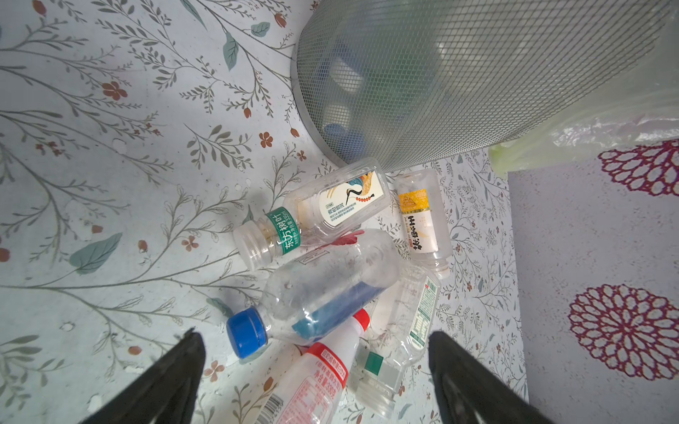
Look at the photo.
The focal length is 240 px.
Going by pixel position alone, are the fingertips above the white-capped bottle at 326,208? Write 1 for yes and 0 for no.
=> 0
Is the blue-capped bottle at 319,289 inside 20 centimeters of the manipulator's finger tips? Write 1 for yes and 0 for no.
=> 1
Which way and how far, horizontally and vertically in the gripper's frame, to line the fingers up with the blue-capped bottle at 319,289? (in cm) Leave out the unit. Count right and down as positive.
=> (0.1, 5.6)
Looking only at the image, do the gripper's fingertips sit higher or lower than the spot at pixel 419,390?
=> higher
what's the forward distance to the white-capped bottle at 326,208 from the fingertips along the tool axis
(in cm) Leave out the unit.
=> 13.5
